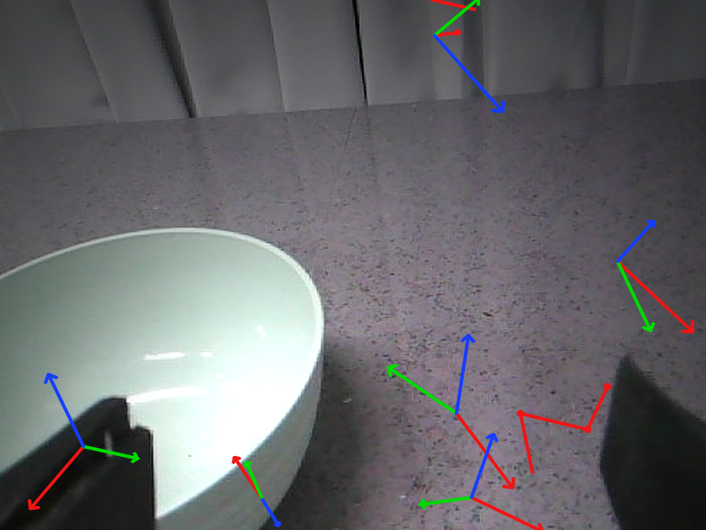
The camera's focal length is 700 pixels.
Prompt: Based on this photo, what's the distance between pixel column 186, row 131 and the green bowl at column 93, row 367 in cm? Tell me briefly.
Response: They're about 41.2 cm apart.

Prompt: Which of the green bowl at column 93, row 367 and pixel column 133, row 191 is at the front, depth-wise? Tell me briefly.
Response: The green bowl at column 93, row 367 is in front.

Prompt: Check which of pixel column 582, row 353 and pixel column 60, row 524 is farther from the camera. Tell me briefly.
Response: I think pixel column 582, row 353.

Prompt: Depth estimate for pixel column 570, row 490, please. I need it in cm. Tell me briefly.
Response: Its depth is about 33.5 cm.

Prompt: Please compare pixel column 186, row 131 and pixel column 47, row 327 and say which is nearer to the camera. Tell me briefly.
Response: Pixel column 47, row 327 is closer to the camera.

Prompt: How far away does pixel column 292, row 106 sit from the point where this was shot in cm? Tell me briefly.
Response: Somewhere near 76.3 cm.

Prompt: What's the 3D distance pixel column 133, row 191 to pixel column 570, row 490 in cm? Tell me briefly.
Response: My estimate is 46.9 cm.

